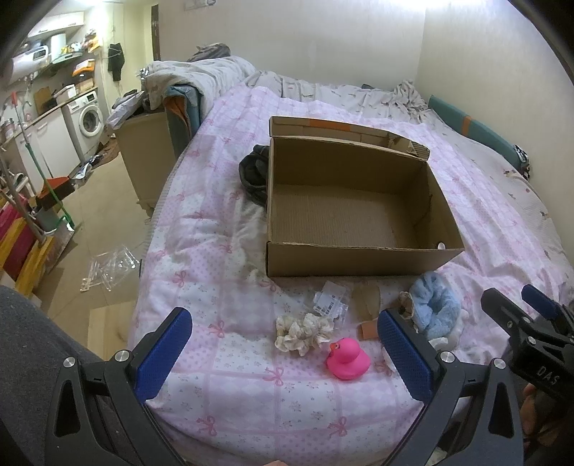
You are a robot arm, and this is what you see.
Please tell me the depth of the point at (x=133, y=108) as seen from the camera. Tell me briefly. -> The point at (x=133, y=108) is at a depth of 59.2 cm.
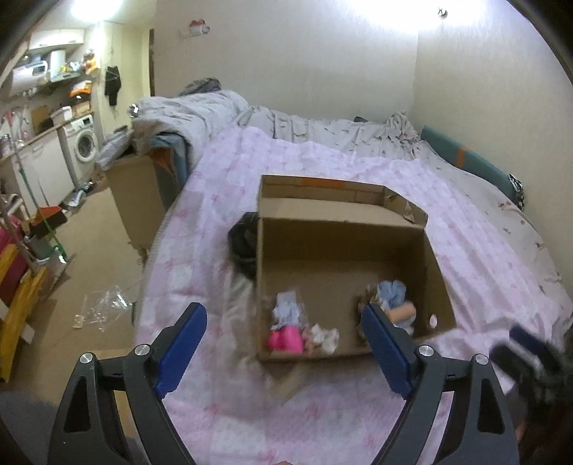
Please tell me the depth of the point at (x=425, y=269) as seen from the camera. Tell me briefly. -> The point at (x=425, y=269) is at a depth of 31.7 cm.
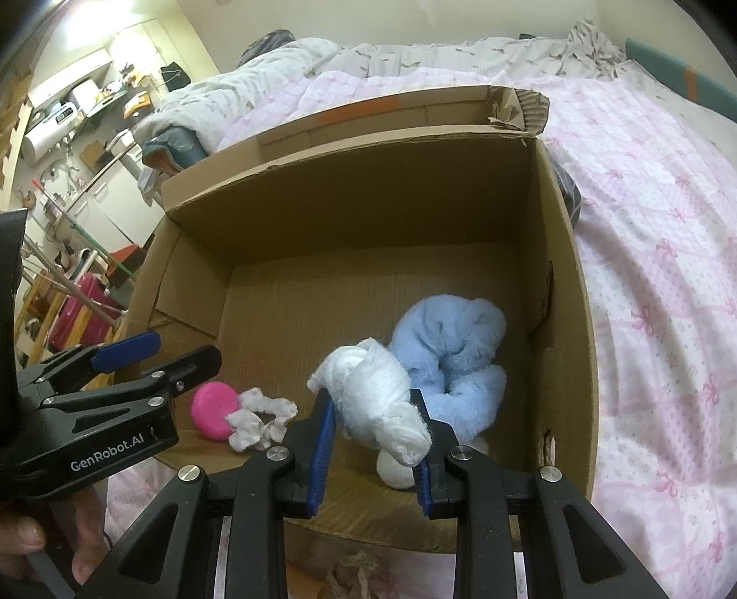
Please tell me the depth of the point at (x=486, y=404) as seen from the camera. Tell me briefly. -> The point at (x=486, y=404) is at a depth of 13.1 cm.
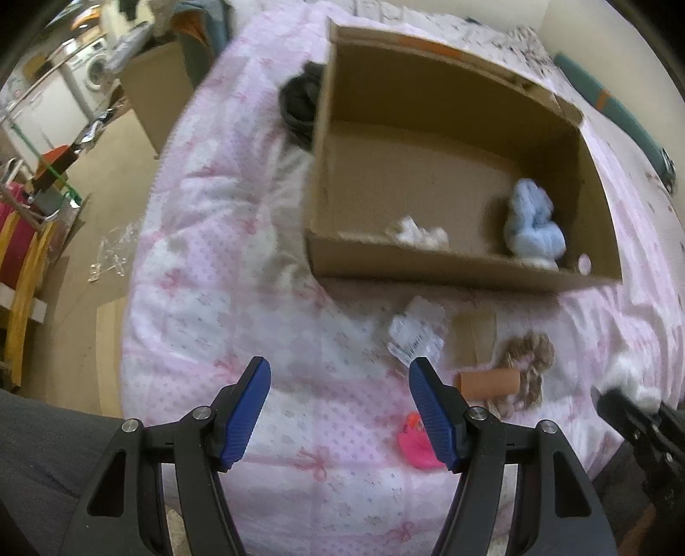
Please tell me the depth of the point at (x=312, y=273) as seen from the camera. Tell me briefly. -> The point at (x=312, y=273) is at a depth of 20.1 cm.
